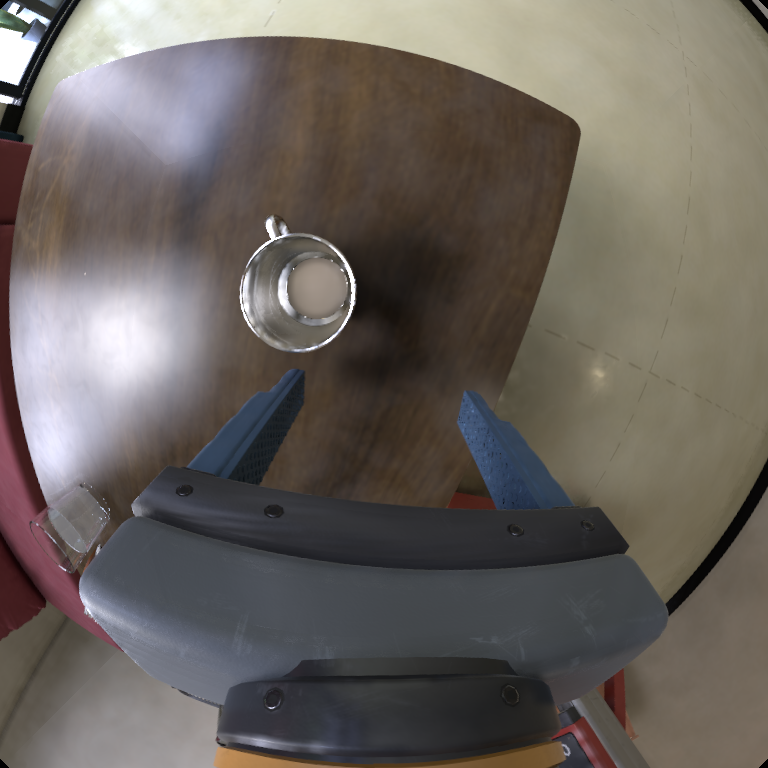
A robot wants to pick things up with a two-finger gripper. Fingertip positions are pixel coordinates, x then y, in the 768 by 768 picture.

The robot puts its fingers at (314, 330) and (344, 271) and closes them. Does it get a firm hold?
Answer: No

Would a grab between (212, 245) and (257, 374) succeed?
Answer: No

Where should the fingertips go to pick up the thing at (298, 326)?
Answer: [[298, 205], [322, 351]]

